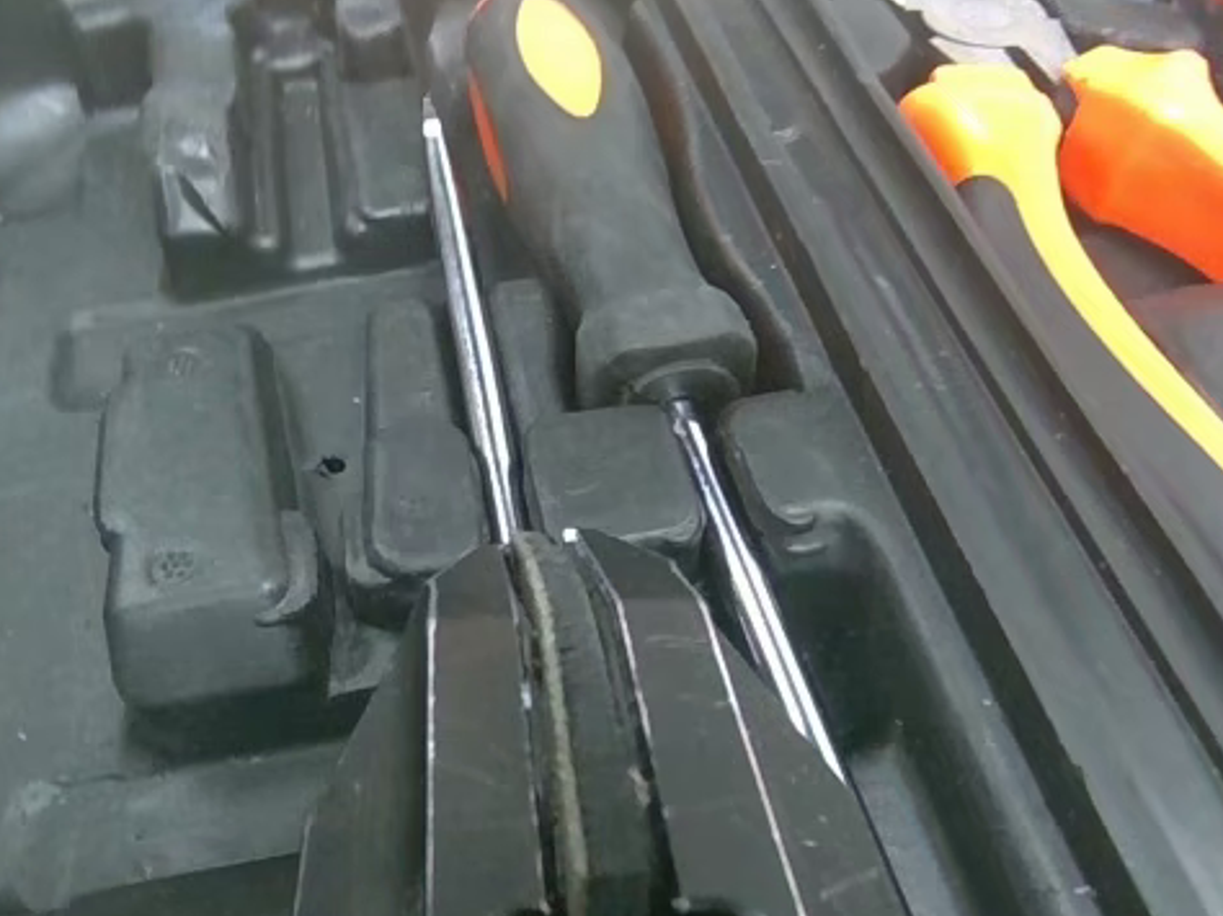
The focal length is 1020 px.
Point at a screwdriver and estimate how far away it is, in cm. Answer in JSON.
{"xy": [566, 130], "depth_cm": 14.5}
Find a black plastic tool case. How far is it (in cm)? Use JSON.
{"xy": [60, 439], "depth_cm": 14.6}
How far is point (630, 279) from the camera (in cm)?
13.0
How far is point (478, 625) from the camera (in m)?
0.078
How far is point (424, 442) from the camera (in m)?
0.121
